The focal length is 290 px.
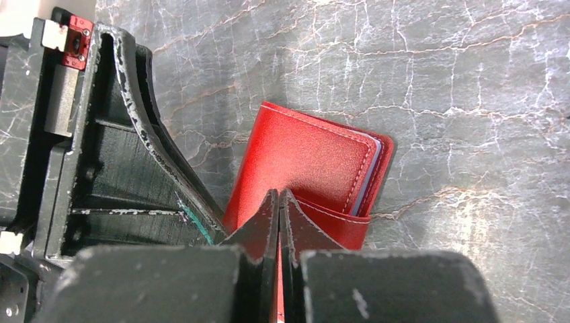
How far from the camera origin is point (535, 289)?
0.123 meters

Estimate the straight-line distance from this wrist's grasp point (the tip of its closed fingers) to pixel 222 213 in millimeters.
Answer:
54

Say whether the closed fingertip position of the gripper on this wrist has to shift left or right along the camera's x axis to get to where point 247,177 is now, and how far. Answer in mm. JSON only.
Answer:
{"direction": "left", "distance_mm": 19}

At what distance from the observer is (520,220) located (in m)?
0.126

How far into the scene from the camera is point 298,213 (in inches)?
4.30

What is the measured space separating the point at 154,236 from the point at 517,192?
17.0 centimetres

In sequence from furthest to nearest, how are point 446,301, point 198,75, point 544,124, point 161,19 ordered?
point 161,19
point 198,75
point 544,124
point 446,301

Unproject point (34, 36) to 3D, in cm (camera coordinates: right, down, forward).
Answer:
(-8.7, -4.4, 10.1)

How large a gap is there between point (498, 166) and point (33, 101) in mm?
192

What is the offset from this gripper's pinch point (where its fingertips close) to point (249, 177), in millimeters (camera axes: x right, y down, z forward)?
(-18, -8, 16)

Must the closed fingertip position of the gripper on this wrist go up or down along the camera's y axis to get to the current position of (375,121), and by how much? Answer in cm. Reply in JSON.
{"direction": "up", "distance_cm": 3.9}

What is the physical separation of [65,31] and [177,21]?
137 millimetres

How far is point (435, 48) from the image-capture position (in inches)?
5.69

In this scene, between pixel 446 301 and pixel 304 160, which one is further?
pixel 304 160

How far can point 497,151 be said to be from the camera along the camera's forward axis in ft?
0.431

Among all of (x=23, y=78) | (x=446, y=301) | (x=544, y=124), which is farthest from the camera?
(x=544, y=124)

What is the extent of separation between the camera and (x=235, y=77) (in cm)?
19.7

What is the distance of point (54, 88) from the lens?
0.113 meters

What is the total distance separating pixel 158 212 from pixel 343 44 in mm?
133

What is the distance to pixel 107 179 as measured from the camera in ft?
0.433

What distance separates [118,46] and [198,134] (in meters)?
0.103

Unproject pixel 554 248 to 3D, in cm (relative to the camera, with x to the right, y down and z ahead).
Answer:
(11.4, 3.6, 12.1)

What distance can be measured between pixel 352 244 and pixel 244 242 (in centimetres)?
7.7

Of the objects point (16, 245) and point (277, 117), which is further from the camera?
point (277, 117)

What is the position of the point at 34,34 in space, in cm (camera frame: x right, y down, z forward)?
(-8.7, -4.5, 10.1)

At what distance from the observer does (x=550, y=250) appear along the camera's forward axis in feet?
0.399

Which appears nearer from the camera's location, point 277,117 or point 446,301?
point 446,301
